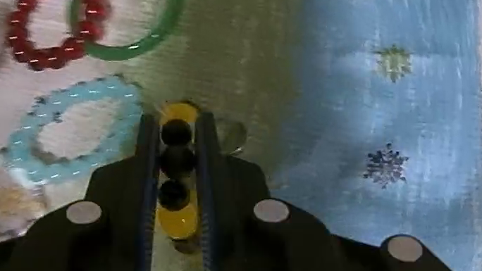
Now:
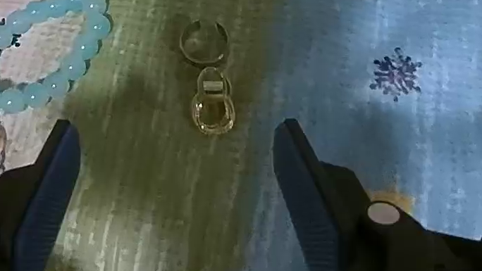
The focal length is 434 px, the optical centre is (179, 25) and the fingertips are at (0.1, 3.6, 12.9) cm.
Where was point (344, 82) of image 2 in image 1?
[342, 173]
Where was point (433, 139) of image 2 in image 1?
[412, 222]
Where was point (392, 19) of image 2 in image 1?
[387, 119]
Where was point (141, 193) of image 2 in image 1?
[167, 258]
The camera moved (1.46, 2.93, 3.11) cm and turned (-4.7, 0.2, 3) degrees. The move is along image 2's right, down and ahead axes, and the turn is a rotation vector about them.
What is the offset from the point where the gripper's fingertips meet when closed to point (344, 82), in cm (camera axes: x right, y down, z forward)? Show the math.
Match in image 1: (342, 173)
Lens distortion: too large to triangulate
Depth ≈ 17.2 cm
Right of the camera ≈ 7.0 cm
Down from the camera ≈ 2.4 cm
Offset = (right, down, depth) − fingertips = (7.0, 2.4, 17.2) − (0.1, 3.6, 12.9) = (6.9, -1.2, 4.3) cm
Between the fingers? no
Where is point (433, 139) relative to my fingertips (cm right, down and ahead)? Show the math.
Match in image 1: (412, 222)
Lens distortion: too large to triangulate
Depth ≈ 15.1 cm
Right of the camera ≈ 10.4 cm
Down from the camera ≈ 4.7 cm
Offset = (right, down, depth) − fingertips = (10.4, 4.7, 15.1) − (0.1, 3.6, 12.9) = (10.3, 1.1, 2.2) cm
Between the fingers? no
